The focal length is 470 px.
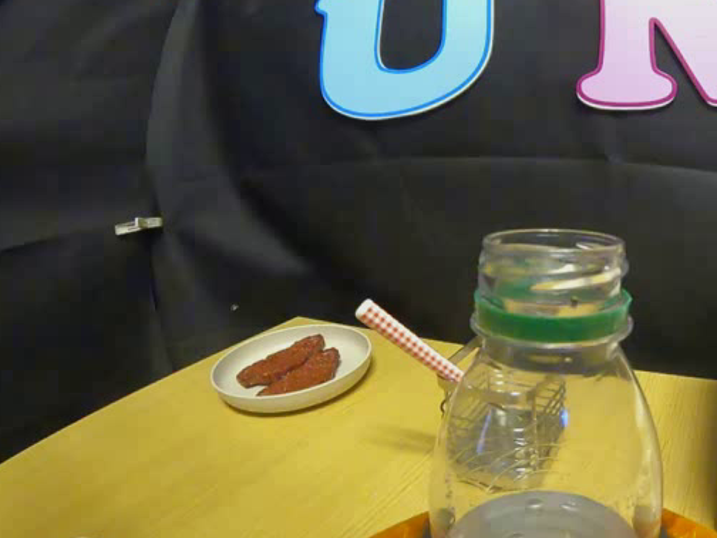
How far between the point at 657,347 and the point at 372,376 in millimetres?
340

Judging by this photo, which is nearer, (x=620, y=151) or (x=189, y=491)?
(x=189, y=491)

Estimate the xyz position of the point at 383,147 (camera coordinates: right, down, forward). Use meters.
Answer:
(0.024, -0.197, 0.651)

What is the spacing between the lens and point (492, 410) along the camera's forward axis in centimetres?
8.7

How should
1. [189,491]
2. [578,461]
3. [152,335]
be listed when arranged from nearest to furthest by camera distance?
[578,461], [189,491], [152,335]

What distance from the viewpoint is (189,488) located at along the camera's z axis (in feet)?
1.13

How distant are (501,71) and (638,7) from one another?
0.19m

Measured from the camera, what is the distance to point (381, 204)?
2.208 ft

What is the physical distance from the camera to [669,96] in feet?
1.30

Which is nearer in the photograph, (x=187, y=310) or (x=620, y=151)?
(x=620, y=151)

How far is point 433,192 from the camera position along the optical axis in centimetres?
61.4

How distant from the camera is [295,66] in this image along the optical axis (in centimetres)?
74.0

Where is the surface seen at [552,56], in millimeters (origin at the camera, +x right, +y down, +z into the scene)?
(198, -301, 473)

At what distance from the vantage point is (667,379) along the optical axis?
1.144ft

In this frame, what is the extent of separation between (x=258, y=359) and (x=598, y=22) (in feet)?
2.05

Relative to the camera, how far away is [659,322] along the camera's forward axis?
451 mm

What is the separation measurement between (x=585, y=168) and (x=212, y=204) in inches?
29.04

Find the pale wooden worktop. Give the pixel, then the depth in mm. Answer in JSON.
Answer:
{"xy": [224, 484], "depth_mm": 343}
